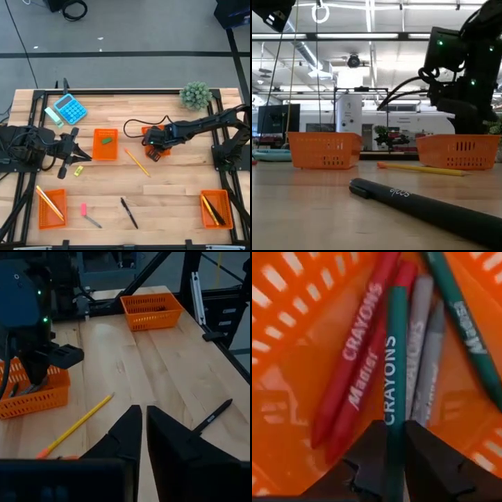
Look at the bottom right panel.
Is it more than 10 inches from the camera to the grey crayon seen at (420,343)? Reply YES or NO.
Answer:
NO.
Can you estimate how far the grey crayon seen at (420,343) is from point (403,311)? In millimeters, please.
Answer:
The vector from point (403,311) to the grey crayon seen at (420,343) has a length of 14 millimeters.
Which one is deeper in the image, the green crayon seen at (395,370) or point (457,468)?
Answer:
Checking point (457,468) against the green crayon seen at (395,370), the farther from the camera turns out to be the green crayon seen at (395,370).
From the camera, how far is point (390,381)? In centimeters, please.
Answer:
Along the camera's viewing axis, point (390,381) is 11.0 centimeters out.
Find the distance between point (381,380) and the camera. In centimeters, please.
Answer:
In camera coordinates, point (381,380) has a depth of 12.7 centimeters.
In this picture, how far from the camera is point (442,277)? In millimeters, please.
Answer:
From the lens, point (442,277) is about 123 millimeters away.
